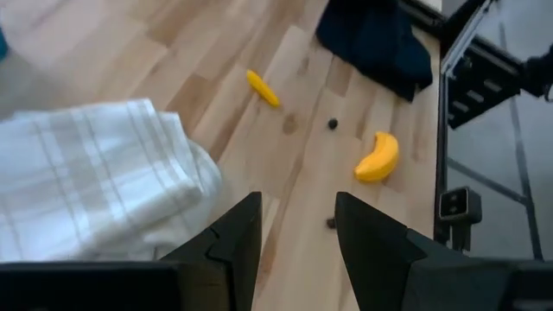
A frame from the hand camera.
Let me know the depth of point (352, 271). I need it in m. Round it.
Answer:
The depth is 0.09 m.
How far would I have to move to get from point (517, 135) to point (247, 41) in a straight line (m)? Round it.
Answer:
I get 2.72 m.
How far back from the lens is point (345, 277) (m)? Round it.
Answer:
Depth: 0.33 m.
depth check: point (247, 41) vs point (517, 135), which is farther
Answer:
Point (517, 135) is further away.
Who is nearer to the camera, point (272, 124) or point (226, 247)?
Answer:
Point (226, 247), it seems.
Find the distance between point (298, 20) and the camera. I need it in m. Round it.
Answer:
0.50 m or so.
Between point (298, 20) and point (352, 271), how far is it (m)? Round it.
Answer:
Just about 0.50 m.
